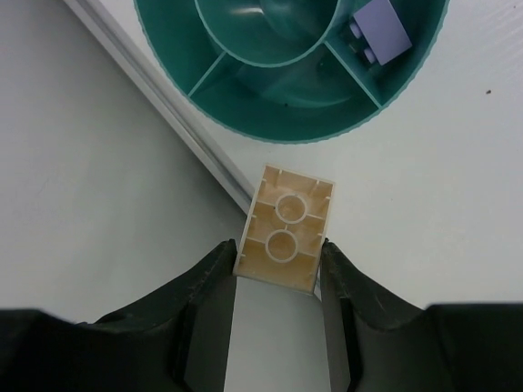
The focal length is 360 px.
From the camera's angle, does the small tan plastic brick located at (284, 226) head right if it's pushed at the pale blue plastic brick located at (382, 28)?

Yes

With zero at the image's left edge, would a horizontal ruler reading at the pale blue plastic brick located at (382, 28) exceed one at the small tan plastic brick located at (284, 226)?

Yes

